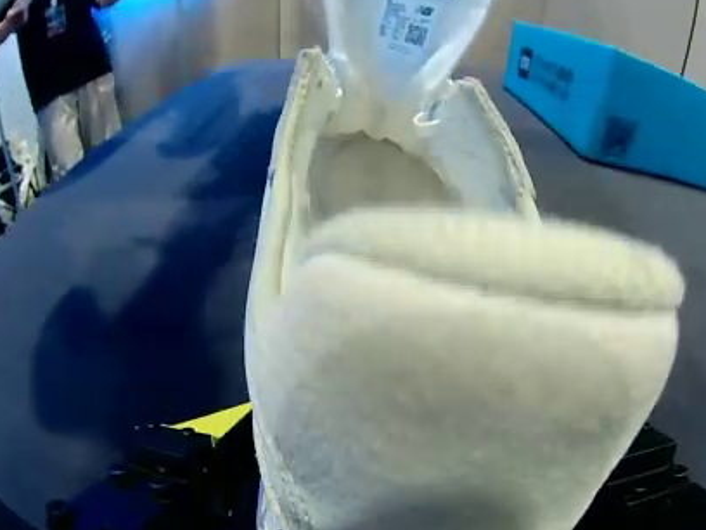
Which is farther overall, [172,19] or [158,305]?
[172,19]

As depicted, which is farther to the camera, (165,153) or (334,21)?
(165,153)

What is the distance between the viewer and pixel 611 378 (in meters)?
0.038

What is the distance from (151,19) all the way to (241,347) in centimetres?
228.7

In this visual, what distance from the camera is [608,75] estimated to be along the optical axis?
280mm

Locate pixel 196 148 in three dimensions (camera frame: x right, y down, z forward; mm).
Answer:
(-172, -126, 356)

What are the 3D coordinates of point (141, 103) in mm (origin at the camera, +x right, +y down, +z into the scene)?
(-1418, -1048, 1925)

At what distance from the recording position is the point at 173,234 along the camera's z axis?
0.775 feet

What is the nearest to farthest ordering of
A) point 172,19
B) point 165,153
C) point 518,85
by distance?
point 165,153 → point 518,85 → point 172,19

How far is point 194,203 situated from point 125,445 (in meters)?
0.192

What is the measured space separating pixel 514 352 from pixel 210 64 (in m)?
2.249

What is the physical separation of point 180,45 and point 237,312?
218.7 centimetres

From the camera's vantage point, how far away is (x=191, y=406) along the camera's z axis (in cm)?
14.0

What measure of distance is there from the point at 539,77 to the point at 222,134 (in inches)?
17.88

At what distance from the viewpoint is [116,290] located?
194 millimetres

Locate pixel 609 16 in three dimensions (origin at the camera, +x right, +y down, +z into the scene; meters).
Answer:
(1.190, -1.251, 1.132)

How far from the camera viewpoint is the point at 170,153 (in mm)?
354

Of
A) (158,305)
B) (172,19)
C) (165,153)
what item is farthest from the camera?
(172,19)

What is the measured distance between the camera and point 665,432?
4.43 inches

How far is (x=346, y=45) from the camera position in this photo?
13.3 cm

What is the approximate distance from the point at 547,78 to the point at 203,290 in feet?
1.667

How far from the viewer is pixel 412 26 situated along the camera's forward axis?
127mm

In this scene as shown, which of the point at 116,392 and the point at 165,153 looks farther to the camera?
the point at 165,153
